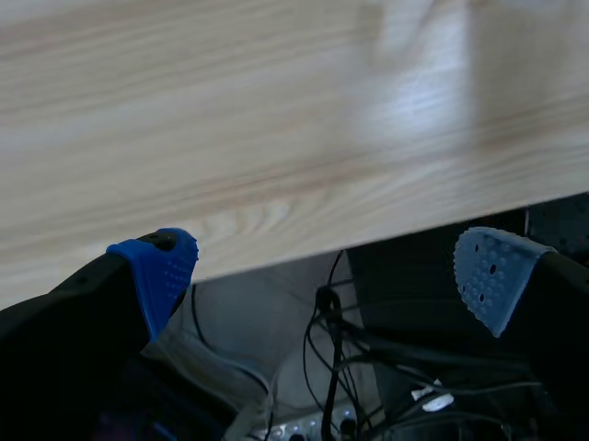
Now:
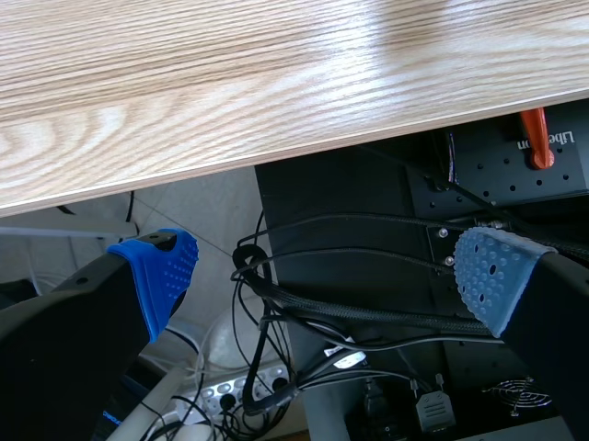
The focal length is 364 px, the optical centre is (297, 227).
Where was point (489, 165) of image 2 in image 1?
[563, 214]
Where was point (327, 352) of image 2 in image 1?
[414, 394]
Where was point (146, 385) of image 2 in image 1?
[221, 422]
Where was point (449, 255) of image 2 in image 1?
hidden
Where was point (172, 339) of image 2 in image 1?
[240, 377]
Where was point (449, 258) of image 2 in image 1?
hidden
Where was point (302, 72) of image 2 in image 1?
[421, 169]
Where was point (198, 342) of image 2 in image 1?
[267, 381]
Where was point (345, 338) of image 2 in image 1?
[433, 381]
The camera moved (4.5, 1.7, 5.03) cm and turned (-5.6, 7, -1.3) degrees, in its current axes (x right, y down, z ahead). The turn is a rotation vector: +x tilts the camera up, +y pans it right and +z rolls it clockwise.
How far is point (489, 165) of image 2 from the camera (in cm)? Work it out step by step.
Match in image 1: (563, 214)
Lens distortion: small
Corrected for the turn = (563, 214) rotated by (5.6, -7, 1.3) degrees = (502, 186)
Parallax in y = 186 - 165 = 21 px
Pixels from centre = 186 - 227 = -41 px
Depth = (focal length · move down - pixels from centre · move ahead) / parallax = (364 · 1.7 - (-41) · 5.03) / 21 = (618.8 - (-206.23)) / 21 = 825.03 / 21 = 39.3 cm
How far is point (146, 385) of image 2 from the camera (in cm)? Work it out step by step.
Match in image 1: (221, 422)
Lens distortion: small
Corrected for the turn = (221, 422) rotated by (5.6, -7, 1.3) degrees = (174, 382)
Parallax in x = 174 - 146 = 28 px
Pixels from centre = 174 - 297 = -123 px
Depth = (focal length · move right - pixels from centre · move ahead) / parallax = (364 · 4.5 - (-123) · 5.03) / 28 = (1638 - (-618.69)) / 28 = 2256.69 / 28 = 80.6 cm
